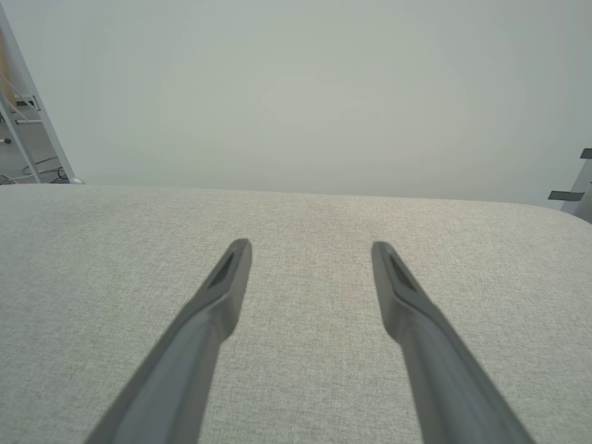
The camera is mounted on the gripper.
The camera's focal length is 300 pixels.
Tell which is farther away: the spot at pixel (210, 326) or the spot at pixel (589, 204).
The spot at pixel (589, 204) is more distant.
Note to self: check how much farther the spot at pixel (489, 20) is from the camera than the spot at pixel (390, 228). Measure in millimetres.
by 96 mm
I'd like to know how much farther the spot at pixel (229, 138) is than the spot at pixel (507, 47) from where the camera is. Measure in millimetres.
180 mm, approximately.
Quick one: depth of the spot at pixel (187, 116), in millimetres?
I'd estimate 645 mm.
